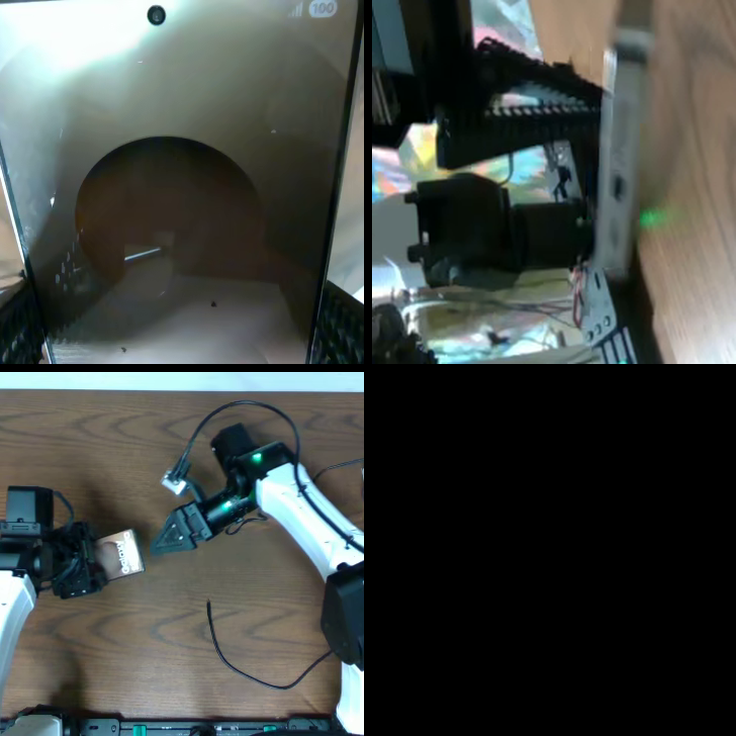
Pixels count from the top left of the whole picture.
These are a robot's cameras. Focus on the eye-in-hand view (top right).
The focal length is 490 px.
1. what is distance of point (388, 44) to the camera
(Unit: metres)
0.153 m
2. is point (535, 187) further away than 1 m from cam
no
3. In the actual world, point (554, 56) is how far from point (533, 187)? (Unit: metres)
0.168 m
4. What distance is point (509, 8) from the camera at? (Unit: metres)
0.932 m
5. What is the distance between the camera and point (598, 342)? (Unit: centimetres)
43.1 cm
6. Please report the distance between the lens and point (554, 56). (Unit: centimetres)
60.6 cm
